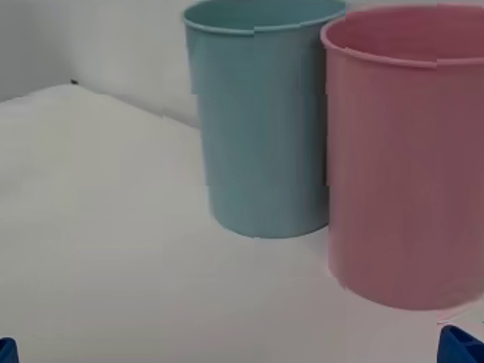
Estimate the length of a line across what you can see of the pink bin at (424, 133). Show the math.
Physical size ≈ 26.3 cm
Edges: (431, 6), (431, 307)
Apparent size = 307 - 6 = 301 px
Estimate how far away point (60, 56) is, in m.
1.099
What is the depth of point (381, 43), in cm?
50.8
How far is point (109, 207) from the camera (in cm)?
67.2
